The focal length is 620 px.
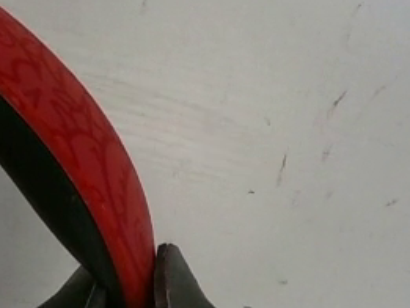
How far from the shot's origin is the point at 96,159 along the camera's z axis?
0.108 metres

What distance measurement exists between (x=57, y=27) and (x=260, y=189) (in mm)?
120

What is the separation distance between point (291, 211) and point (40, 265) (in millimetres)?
123

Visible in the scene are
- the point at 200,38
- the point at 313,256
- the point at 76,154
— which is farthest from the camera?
the point at 313,256

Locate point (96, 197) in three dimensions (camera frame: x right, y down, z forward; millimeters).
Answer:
(-19, 7, 105)

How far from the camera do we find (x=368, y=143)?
0.317m

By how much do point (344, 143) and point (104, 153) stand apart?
0.220 meters

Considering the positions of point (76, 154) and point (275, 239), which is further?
point (275, 239)

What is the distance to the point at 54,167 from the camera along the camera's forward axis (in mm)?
102

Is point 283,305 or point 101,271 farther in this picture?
point 283,305

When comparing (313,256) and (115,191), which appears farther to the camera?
(313,256)

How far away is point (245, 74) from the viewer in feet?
0.968

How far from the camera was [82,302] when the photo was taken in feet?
0.347

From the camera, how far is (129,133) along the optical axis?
27.8cm

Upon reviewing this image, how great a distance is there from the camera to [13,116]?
0.328 feet

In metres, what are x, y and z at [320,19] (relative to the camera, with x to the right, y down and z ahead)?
(0.056, -0.065, 0.306)

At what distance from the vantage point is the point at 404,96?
0.322m

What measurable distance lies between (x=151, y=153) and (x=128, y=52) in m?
0.046

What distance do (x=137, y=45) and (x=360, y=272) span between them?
16.1cm

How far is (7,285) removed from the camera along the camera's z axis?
0.263 meters

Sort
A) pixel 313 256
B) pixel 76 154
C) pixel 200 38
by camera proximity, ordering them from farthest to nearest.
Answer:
pixel 313 256
pixel 200 38
pixel 76 154

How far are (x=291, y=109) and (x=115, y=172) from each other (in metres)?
0.201

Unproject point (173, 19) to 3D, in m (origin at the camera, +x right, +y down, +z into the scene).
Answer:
(-0.015, -0.061, 0.283)
